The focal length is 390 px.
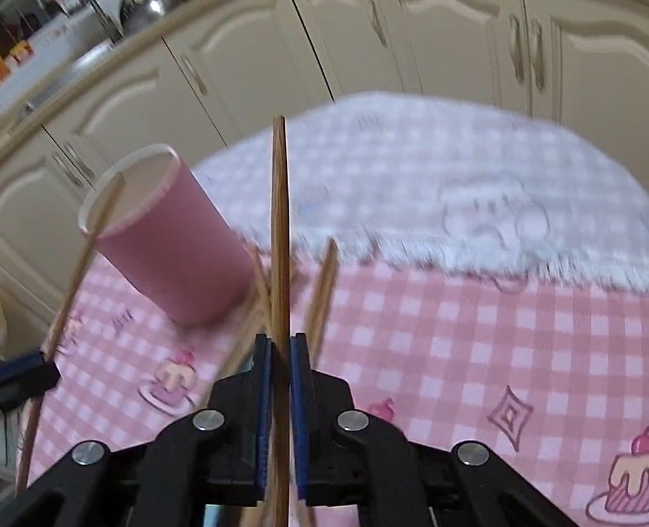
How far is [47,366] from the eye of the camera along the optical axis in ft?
0.49

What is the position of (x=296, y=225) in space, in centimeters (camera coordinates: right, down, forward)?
(-2.2, -3.0, 30.5)

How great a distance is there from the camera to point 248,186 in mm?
360

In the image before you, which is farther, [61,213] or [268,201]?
[61,213]

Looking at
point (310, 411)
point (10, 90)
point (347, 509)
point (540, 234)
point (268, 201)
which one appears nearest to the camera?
point (310, 411)

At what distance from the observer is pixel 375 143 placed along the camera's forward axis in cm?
33.8

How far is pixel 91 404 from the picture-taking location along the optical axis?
25.8 centimetres

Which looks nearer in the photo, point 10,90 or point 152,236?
point 152,236

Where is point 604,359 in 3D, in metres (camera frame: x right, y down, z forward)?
(0.159, 0.055, 0.171)

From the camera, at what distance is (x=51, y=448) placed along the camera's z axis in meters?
0.24

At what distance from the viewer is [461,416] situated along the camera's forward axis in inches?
7.29

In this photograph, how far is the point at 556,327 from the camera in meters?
0.19

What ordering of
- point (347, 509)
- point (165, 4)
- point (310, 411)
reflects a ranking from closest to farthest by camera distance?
1. point (310, 411)
2. point (347, 509)
3. point (165, 4)

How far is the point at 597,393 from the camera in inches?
6.40

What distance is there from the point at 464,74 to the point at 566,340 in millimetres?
754

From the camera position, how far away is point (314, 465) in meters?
0.07

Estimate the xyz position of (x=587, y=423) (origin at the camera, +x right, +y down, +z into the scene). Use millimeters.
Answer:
(140, 83, 156)

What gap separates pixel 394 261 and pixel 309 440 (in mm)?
191

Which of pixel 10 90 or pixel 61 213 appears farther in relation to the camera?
pixel 10 90

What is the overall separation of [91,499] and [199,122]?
3.984ft

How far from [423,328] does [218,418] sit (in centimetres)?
16.7

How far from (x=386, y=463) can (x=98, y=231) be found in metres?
0.21

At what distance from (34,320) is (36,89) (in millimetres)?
931
